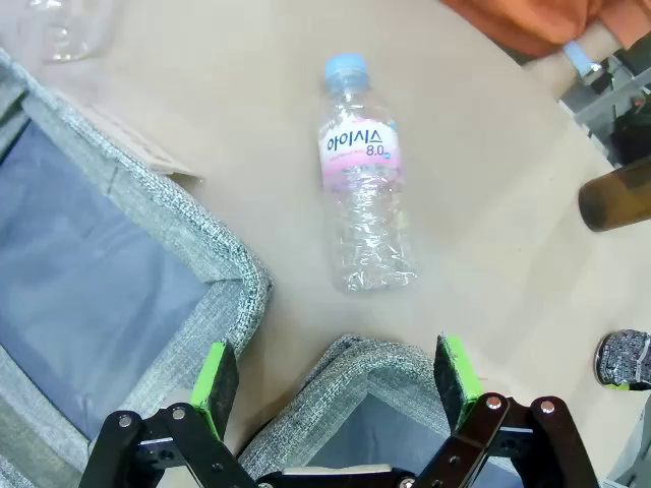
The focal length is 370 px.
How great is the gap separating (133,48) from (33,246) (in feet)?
0.621

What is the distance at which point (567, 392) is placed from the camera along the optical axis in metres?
0.275

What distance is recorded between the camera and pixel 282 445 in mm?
161

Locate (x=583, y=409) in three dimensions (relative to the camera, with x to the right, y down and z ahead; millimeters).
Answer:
(252, 156, 276)

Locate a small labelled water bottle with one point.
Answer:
[366,182]

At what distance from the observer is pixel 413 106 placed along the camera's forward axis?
0.943 ft

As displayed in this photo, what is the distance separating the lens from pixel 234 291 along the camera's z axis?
21.9cm

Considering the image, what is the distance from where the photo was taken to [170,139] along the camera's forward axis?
0.840 ft

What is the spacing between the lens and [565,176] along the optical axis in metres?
0.303

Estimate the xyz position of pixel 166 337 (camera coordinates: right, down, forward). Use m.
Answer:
(-0.110, 0.059, 0.232)

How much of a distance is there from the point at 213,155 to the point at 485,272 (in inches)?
9.08

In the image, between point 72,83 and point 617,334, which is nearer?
point 72,83

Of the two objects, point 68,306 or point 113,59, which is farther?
point 113,59

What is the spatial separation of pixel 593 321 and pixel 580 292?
3.6 centimetres

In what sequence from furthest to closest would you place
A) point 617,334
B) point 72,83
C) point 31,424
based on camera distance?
point 617,334 > point 72,83 > point 31,424

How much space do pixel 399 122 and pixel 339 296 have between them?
0.147 metres

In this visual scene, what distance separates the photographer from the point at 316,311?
25.5 centimetres

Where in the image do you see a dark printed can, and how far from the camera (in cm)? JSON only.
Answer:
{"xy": [623, 359], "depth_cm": 25.7}

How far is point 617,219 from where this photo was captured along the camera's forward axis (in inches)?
10.61
